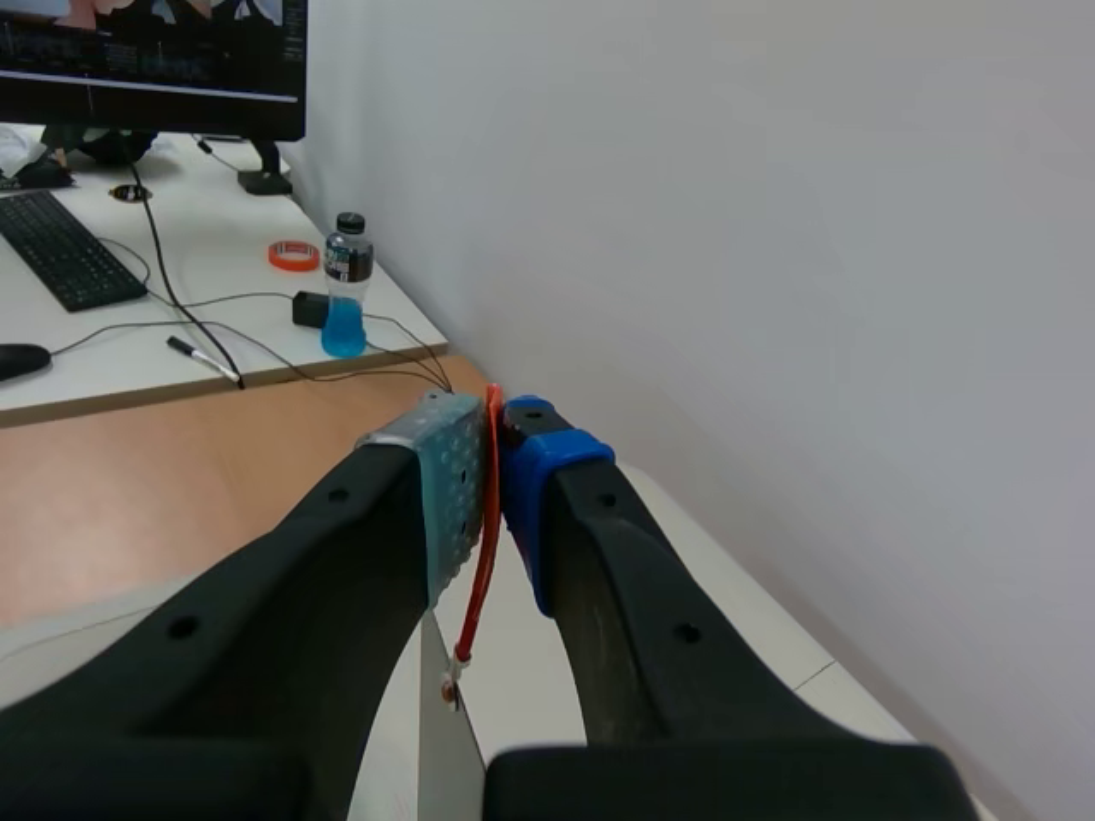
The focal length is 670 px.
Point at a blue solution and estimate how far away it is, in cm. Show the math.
Position in the image: (344, 329)
Opposite edges: (343, 298), (343, 356)
Span in pixels = 356 - 298 = 58 px
Real span ≈ 9.1 cm
Depth = focal length × real span / span in pixels = 670 × 9.1 / 58 = 105.1 cm
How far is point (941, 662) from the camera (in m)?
0.592
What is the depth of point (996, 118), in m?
0.474
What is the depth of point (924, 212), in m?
0.525
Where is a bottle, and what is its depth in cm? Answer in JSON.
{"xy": [348, 255], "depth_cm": 95.1}
